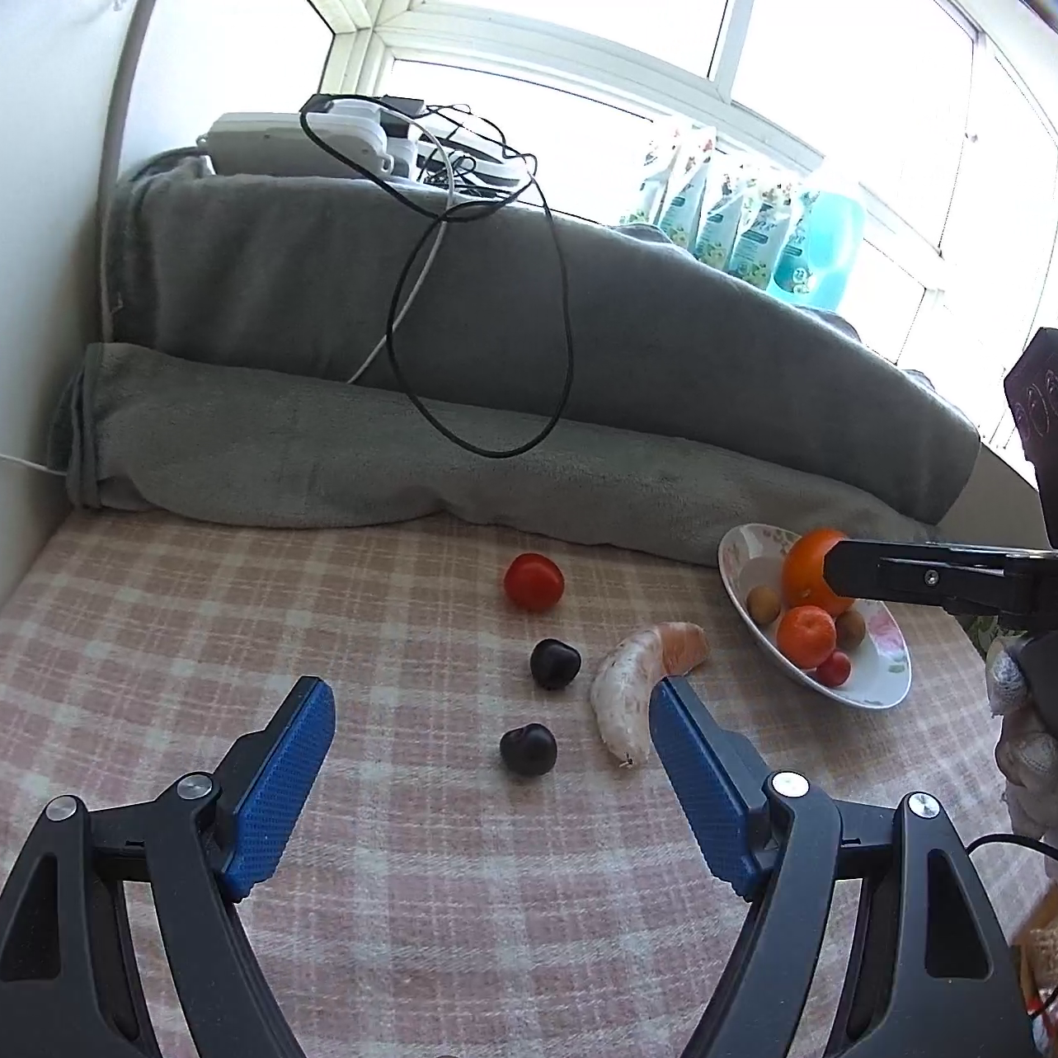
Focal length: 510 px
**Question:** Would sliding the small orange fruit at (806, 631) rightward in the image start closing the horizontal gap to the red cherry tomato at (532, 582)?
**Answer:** no

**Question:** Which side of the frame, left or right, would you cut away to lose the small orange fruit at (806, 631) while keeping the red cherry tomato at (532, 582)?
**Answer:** right

